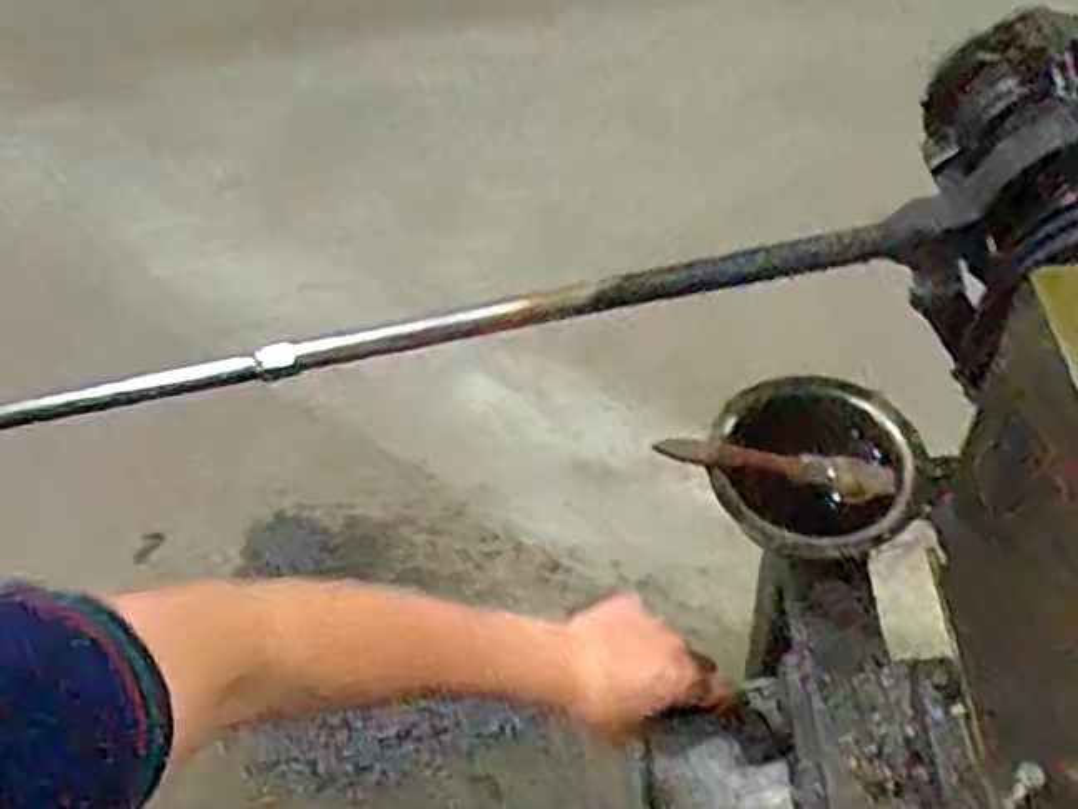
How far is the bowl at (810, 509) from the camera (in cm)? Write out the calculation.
Edge pixels: (705, 469), (932, 469)
Physical size across the line of sight ≈ 14.6 cm
Size in pixels = 932 − 705 = 227 px
Focal length ≈ 1040 px
Depth = focal length × physical size ÷ size in pixels = 1040 × 14.6 ÷ 227 = 66.9 cm
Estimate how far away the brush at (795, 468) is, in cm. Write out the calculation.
Edge pixels: (664, 439), (896, 493)
Physical size across the line of sight ≈ 15.1 cm
Size in pixels = √((896 − 664)² + (493 − 439)²) = 238 px
Depth = focal length × physical size ÷ size in pixels = 1040 × 15.1 ÷ 238 = 66.0 cm
